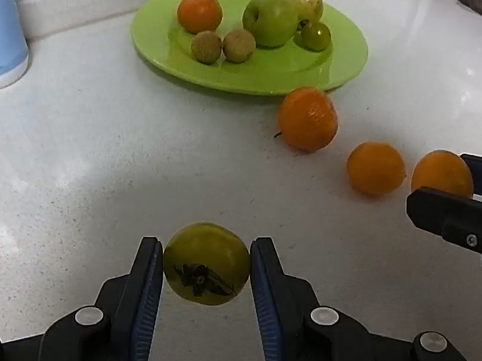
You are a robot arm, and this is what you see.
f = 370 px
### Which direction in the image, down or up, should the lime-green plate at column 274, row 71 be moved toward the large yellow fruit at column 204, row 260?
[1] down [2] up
[1] down

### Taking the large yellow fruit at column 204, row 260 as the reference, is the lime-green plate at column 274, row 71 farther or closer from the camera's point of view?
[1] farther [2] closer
[1] farther

